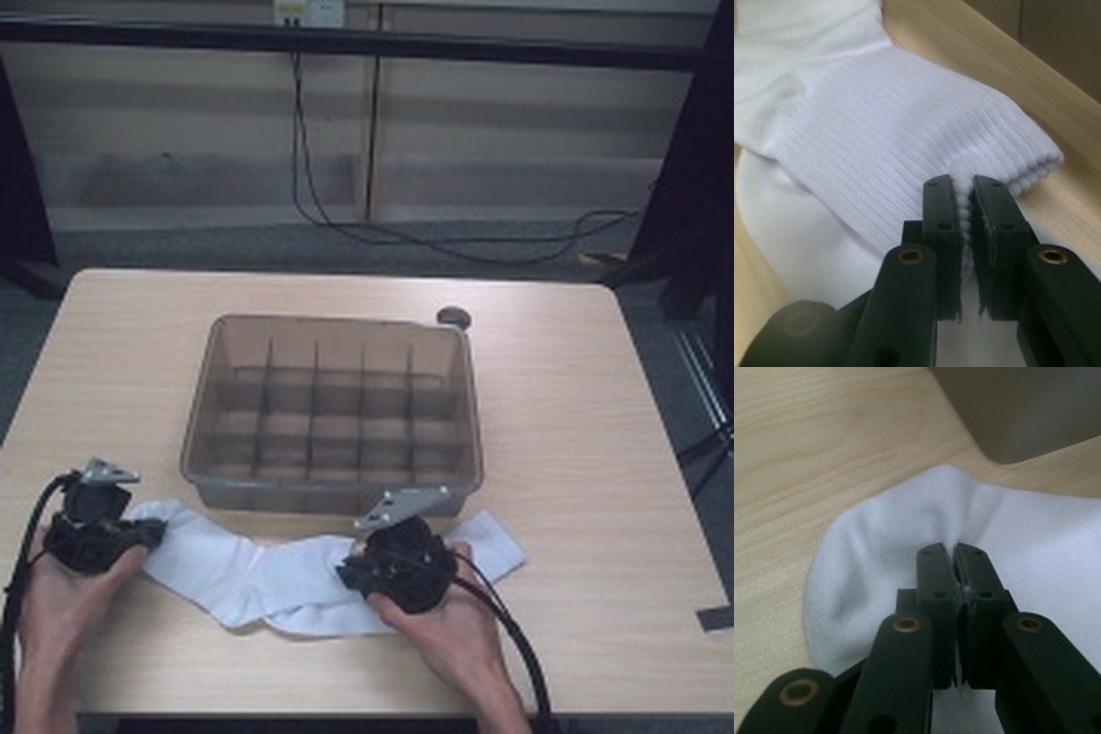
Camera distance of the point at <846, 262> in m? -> 0.099 m
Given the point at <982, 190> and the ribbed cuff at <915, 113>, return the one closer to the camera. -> The point at <982, 190>
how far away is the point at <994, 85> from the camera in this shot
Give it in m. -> 0.140 m
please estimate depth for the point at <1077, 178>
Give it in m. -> 0.118 m
